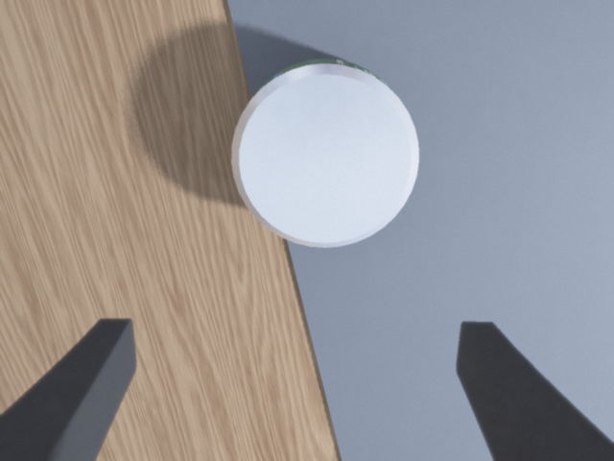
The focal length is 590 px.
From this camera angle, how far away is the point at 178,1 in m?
0.27

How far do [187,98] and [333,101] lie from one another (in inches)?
3.16

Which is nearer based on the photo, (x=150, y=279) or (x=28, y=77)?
(x=28, y=77)

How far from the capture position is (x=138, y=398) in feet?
1.16

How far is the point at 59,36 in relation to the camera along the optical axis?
11.05 inches

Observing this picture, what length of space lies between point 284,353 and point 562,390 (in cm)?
16.4

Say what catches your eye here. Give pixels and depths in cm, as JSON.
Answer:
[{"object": "can", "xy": [324, 154], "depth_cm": 26.1}]

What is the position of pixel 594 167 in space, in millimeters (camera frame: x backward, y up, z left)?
(-296, 32, -145)

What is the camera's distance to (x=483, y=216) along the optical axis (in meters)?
0.31

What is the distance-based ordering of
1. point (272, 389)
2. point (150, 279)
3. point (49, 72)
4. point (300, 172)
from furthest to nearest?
1. point (272, 389)
2. point (150, 279)
3. point (49, 72)
4. point (300, 172)

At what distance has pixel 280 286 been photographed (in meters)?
0.33

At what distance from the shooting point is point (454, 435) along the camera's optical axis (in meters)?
0.36

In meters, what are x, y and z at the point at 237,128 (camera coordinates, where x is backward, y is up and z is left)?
(-0.261, 0.045, 0.031)

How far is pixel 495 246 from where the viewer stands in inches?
12.30

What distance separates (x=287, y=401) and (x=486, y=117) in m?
0.20

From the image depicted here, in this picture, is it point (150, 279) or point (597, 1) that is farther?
point (150, 279)

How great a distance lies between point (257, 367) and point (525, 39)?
0.740 feet

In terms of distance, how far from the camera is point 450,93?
0.28 metres
